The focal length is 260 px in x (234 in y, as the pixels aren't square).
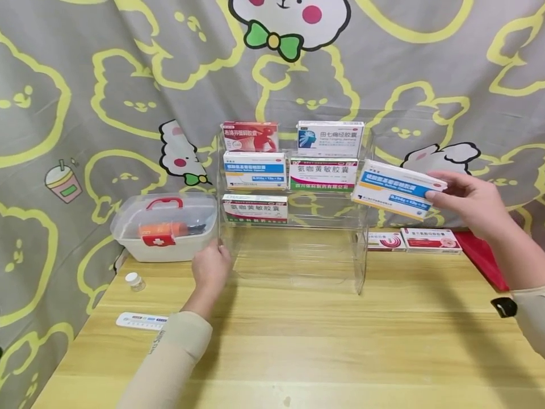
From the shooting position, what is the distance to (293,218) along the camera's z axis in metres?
0.732

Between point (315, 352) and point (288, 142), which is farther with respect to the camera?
point (288, 142)

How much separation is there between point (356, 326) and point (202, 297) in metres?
0.313

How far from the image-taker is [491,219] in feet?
1.096

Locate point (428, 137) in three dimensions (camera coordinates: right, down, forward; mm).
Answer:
(318, -152, 523)

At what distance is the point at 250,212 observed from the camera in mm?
559

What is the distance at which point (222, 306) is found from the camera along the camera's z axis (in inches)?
22.87

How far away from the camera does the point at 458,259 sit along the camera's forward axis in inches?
24.39

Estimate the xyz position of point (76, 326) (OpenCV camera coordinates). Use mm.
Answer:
(-399, 276, 560)

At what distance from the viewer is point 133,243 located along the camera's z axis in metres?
0.647

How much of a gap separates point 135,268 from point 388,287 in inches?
24.41

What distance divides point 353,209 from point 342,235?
91mm

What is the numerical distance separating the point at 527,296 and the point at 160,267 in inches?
27.65

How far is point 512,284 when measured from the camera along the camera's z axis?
33.0 cm

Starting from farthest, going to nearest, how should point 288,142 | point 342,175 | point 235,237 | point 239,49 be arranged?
1. point 235,237
2. point 288,142
3. point 342,175
4. point 239,49

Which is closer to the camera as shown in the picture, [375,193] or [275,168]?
[375,193]

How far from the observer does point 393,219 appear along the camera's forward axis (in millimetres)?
723

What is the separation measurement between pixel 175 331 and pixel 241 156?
1.154 ft

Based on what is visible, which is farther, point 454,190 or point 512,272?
point 454,190

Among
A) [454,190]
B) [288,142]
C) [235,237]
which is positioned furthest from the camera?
[235,237]

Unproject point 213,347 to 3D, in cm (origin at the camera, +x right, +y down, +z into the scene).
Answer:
(-11.2, 30.3, 50.8)

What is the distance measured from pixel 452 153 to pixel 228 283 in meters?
0.596

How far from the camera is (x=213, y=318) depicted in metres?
0.558
